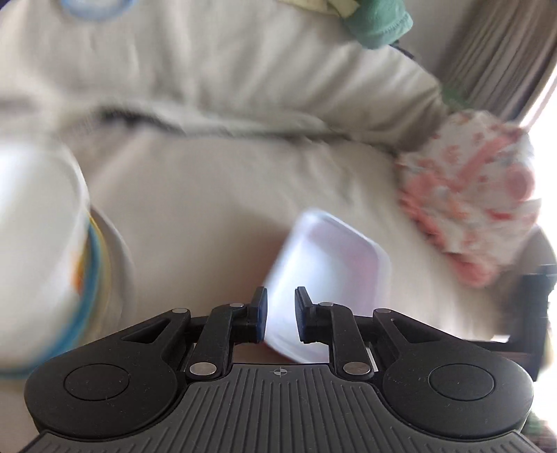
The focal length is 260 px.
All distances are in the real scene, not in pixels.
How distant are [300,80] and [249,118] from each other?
0.137m

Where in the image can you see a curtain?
[494,63]

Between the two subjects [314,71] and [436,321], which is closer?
[436,321]

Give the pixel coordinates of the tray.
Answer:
[331,275]

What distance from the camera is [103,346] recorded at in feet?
0.201

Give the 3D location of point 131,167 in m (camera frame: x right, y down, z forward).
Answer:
(-0.192, -0.083, 0.293)

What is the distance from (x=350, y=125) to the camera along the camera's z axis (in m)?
0.601

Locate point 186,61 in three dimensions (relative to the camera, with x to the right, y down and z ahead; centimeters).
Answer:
(-15.9, -29.2, 36.0)

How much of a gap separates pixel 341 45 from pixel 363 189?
0.314m

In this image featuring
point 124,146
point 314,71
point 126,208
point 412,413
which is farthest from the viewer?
point 314,71

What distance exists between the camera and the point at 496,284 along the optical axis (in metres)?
0.451

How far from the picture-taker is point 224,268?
0.260 meters

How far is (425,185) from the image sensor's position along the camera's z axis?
484 millimetres

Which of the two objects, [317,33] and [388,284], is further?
[317,33]

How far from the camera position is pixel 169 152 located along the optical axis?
1.095 ft

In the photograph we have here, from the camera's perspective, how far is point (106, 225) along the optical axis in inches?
7.08

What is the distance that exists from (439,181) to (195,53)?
1.769 ft

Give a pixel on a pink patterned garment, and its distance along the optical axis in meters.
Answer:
[470, 206], 0.461 meters

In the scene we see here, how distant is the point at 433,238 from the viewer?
44.0cm

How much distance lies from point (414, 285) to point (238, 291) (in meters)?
0.266
